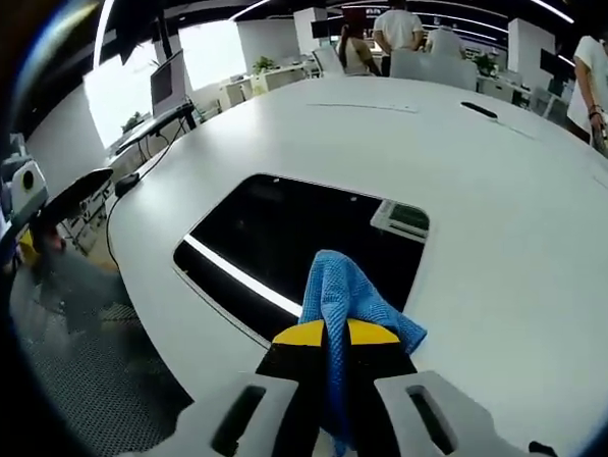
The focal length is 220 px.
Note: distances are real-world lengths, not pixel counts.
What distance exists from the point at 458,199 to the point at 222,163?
0.36m

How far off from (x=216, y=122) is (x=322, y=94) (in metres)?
0.38

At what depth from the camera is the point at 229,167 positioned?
1.067 ft

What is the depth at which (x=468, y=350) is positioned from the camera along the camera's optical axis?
3.47 inches

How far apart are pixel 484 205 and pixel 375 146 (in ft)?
0.57

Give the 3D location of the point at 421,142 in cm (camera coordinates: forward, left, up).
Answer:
(27.2, -17.6, 13.2)

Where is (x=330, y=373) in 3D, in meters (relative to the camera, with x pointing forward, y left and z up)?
(0.080, -0.010, -0.065)

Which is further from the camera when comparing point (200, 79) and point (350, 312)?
point (200, 79)

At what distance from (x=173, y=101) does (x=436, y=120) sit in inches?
37.07

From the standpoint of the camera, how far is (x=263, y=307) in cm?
14.4

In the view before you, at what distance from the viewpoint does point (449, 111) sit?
0.37 metres

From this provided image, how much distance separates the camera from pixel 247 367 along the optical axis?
0.12m

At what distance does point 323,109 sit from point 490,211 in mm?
435

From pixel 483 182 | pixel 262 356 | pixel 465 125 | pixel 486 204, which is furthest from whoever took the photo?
pixel 465 125

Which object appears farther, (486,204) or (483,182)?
(483,182)

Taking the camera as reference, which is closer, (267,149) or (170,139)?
(267,149)

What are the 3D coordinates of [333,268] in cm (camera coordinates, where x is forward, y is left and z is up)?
(13.0, -1.8, -2.5)

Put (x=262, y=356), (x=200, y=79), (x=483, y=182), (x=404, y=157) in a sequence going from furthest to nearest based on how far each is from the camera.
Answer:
(x=200, y=79) > (x=404, y=157) > (x=483, y=182) > (x=262, y=356)

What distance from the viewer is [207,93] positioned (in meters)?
3.85

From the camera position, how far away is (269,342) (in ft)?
0.41

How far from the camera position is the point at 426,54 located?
0.63m

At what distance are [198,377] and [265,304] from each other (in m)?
0.08

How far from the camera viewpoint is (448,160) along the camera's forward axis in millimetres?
226
